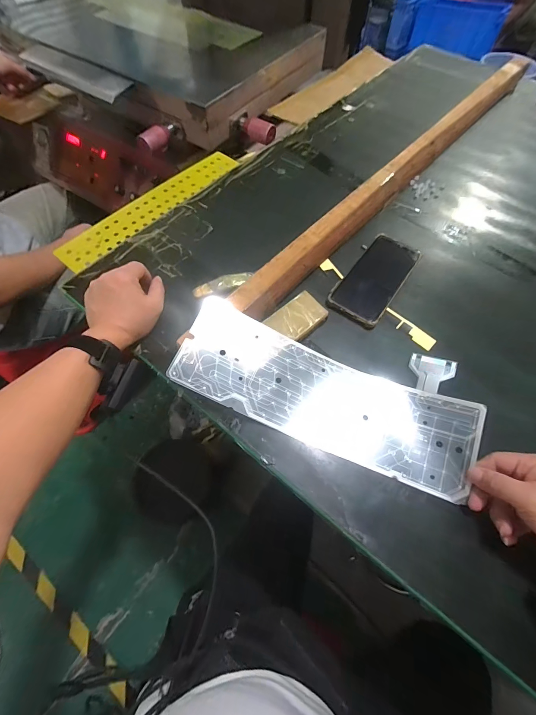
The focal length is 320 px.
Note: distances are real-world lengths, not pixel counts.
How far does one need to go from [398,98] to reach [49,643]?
1608mm

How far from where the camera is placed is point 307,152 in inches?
24.09

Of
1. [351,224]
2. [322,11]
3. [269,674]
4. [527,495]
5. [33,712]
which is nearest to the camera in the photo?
[527,495]

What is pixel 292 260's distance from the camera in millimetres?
436

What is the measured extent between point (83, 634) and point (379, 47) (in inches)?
74.12

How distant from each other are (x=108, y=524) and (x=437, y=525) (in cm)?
101.6

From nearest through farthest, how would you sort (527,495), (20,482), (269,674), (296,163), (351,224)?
(20,482)
(527,495)
(269,674)
(351,224)
(296,163)

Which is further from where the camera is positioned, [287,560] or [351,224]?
[287,560]

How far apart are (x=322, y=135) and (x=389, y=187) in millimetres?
214

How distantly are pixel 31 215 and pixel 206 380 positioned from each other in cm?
89.2

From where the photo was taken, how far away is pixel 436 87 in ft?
2.410

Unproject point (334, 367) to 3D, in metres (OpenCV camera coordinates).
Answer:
(0.084, 0.012, 0.401)

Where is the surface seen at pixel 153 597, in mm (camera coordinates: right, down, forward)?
(-317, 666, 876)

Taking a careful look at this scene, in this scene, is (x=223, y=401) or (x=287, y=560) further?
(x=287, y=560)

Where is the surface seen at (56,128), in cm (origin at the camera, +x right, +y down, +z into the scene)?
(-60.7, -65.6, 90.4)

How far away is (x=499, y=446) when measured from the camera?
1.226 feet

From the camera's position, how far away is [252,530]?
669 millimetres

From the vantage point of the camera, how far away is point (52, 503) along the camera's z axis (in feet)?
3.322

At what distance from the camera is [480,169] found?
619 millimetres

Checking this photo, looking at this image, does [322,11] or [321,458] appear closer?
[321,458]

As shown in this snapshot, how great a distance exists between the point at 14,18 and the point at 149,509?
1.875 meters

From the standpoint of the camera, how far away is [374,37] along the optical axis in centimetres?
93.6

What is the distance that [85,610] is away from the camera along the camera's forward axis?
87.9 centimetres
